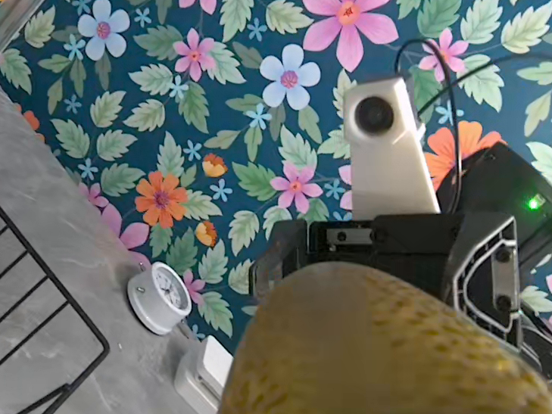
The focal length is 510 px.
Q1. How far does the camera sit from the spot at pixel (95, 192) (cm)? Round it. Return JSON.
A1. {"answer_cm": 82}

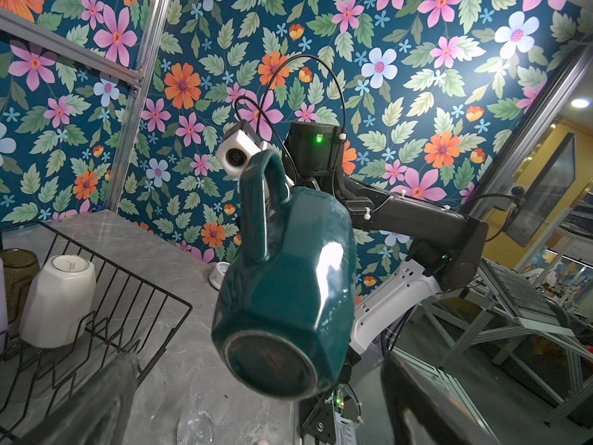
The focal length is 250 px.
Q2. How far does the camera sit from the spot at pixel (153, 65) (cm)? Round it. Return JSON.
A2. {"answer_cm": 70}

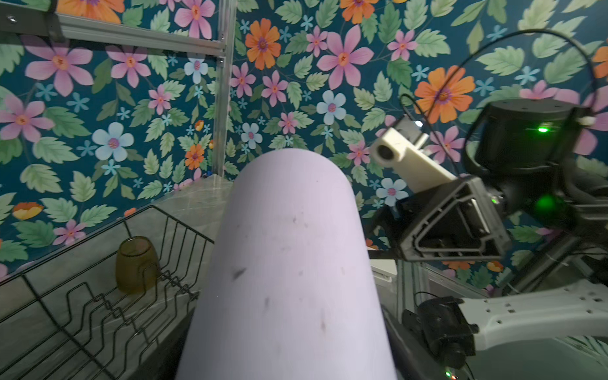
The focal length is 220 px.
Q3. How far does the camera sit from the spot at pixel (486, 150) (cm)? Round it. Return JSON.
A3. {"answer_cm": 25}

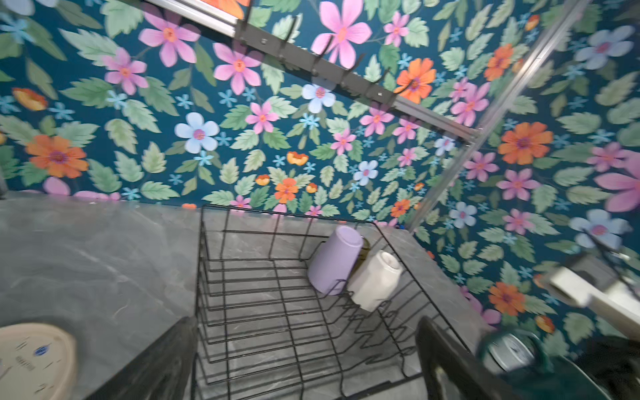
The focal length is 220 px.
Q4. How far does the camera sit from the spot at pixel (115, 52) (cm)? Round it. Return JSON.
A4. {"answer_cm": 39}

